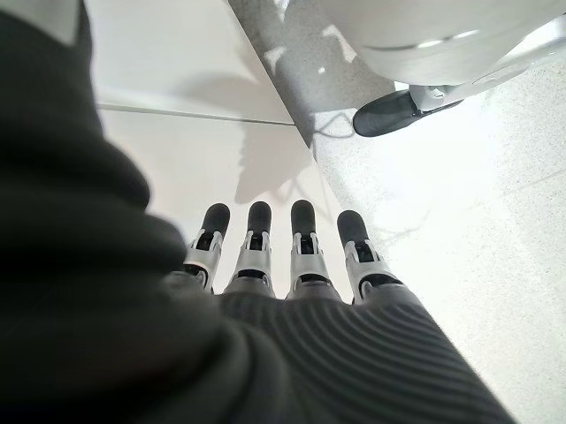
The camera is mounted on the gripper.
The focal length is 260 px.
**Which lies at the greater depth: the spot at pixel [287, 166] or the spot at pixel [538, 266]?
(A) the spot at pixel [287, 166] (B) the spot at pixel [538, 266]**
(B) the spot at pixel [538, 266]

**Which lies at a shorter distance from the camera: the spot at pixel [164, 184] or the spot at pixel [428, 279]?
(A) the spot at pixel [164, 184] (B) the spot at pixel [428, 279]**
(A) the spot at pixel [164, 184]

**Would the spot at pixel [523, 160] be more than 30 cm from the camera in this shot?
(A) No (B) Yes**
(B) Yes

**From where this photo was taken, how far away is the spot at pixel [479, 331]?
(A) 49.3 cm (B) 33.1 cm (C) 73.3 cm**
(A) 49.3 cm

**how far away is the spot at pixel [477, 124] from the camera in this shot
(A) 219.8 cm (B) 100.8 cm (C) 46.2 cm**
(C) 46.2 cm

